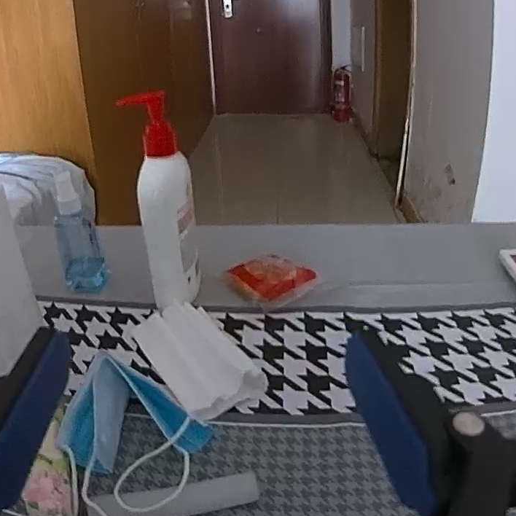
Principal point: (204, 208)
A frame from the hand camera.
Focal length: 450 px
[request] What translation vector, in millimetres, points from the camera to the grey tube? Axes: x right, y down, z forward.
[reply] [-13, 171, 233]
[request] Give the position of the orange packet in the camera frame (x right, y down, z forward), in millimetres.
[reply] [58, 59, 408]
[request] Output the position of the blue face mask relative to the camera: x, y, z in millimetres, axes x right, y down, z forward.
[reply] [-70, 132, 278]
